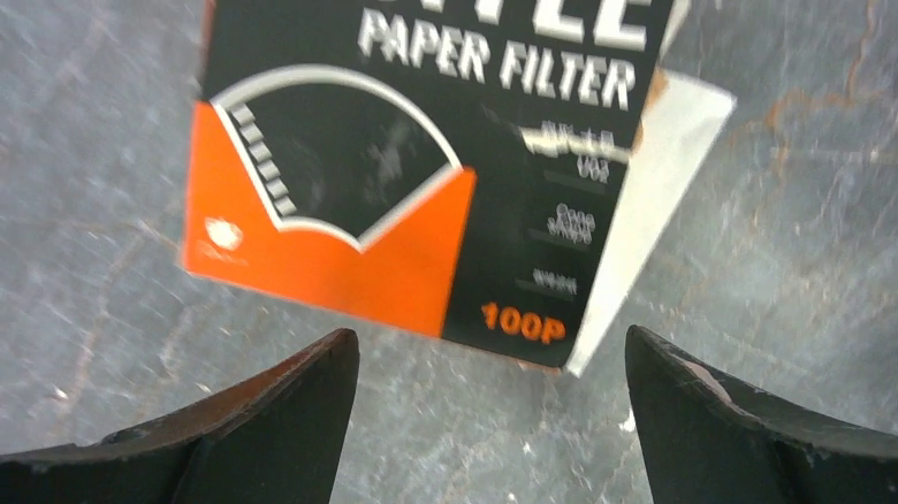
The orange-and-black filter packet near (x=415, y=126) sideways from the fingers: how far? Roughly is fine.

2 centimetres left

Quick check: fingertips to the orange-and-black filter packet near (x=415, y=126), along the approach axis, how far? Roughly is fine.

approximately 5 centimetres

